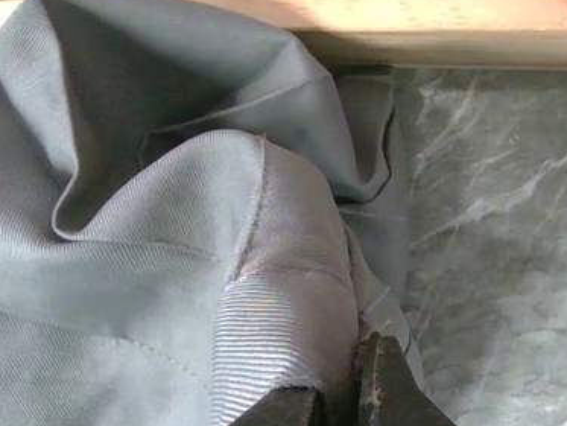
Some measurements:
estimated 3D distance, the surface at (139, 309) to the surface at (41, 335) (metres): 0.04
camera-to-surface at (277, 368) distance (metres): 0.12
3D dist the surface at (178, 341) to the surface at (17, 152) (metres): 0.08
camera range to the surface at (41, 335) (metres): 0.21
